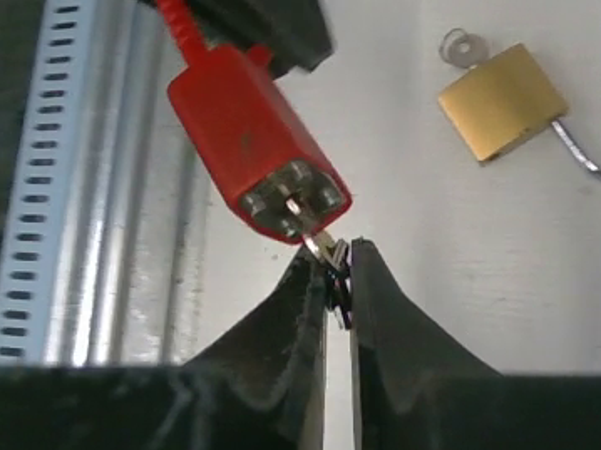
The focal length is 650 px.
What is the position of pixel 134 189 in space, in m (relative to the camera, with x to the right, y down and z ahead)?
(-0.092, -0.020, 0.370)

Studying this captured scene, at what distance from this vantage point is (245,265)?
338 mm

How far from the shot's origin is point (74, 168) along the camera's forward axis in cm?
38.5

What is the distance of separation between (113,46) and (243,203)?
11.94 inches

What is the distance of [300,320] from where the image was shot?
0.317 ft

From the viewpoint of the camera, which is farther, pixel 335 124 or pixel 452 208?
pixel 335 124

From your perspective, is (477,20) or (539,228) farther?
(477,20)

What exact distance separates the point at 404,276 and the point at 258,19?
0.596ft

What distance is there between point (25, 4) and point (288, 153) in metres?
0.370

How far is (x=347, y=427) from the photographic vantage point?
309mm

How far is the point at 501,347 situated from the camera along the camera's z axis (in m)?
0.290

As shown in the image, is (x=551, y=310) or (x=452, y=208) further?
(x=452, y=208)

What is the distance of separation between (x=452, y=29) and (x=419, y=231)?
0.339 feet

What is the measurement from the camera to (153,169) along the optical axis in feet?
1.210

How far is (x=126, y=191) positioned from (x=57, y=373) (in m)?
0.347

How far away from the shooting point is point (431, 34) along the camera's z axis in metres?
0.323

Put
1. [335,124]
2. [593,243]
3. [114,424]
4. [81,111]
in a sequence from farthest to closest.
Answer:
[81,111] → [335,124] → [593,243] → [114,424]

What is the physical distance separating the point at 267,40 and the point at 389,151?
0.552ft

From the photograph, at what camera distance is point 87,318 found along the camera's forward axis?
36.7 cm

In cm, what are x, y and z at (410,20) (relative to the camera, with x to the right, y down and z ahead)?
(5.7, -10.6, 32.8)

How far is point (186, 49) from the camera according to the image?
0.458 feet

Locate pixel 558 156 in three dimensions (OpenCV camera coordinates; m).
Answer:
(0.120, -0.032, 0.294)

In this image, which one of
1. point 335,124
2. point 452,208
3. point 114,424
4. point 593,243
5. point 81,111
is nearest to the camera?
point 114,424
